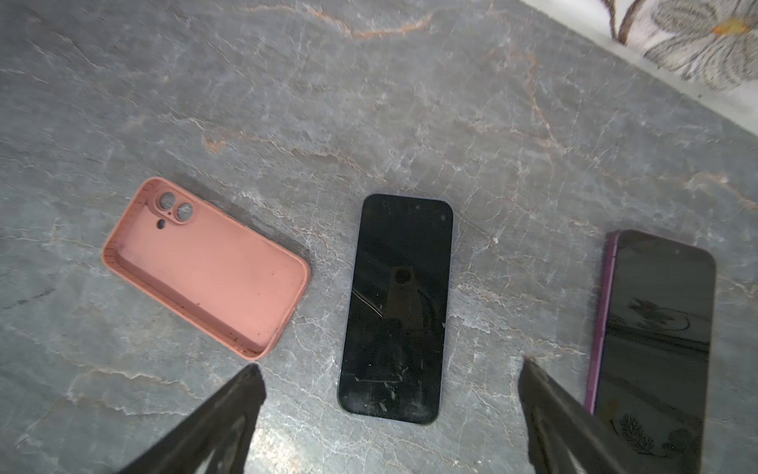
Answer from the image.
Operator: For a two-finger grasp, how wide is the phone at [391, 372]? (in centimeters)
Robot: 7.0 centimeters
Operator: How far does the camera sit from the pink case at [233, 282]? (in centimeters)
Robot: 20.4 centimeters
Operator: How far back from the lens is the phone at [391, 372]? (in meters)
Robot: 0.183 meters
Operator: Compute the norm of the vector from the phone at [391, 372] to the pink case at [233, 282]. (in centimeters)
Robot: 13.4 centimeters
